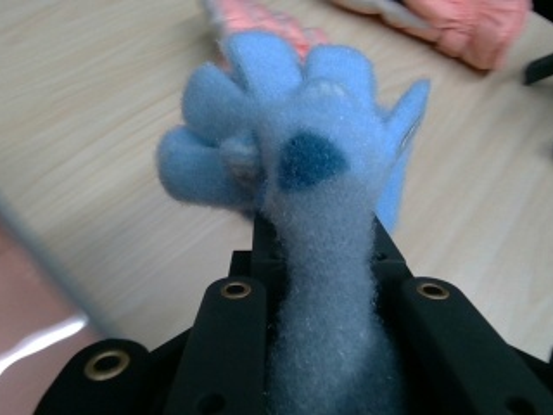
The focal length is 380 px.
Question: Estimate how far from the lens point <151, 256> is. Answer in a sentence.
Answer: The distance from the camera to point <151, 256> is 23 cm.

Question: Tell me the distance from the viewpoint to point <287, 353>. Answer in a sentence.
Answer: Point <287, 353> lies at roughly 7 cm from the camera.

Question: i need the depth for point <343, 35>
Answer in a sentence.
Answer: The depth of point <343, 35> is 37 cm.

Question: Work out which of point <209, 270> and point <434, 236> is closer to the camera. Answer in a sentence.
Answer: Of the two, point <209, 270> and point <434, 236>, the one nearest the camera is point <209, 270>.

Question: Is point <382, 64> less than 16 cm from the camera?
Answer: No.

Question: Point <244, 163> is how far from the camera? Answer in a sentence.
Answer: The camera depth at point <244, 163> is 9 cm.

